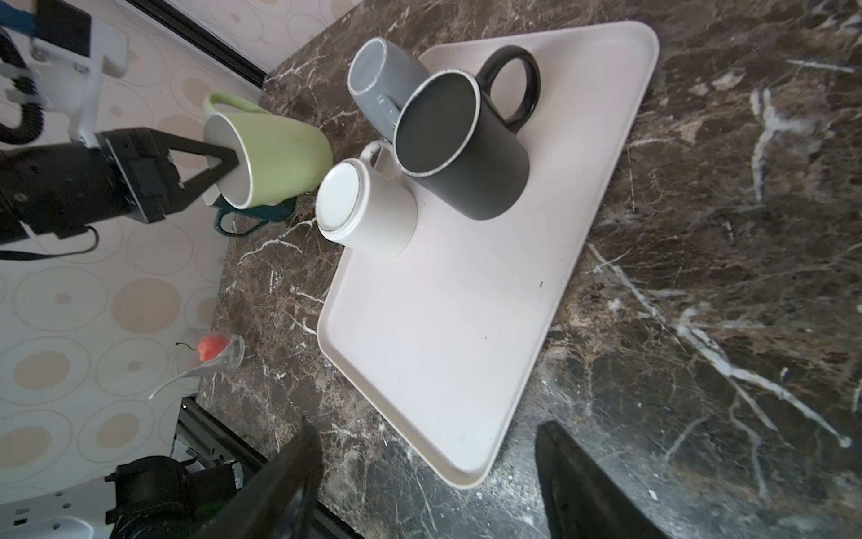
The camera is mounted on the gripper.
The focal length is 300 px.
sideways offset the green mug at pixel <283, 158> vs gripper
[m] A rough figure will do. 0.14m to the left
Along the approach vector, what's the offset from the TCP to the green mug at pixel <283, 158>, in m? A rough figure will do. about 0.25m
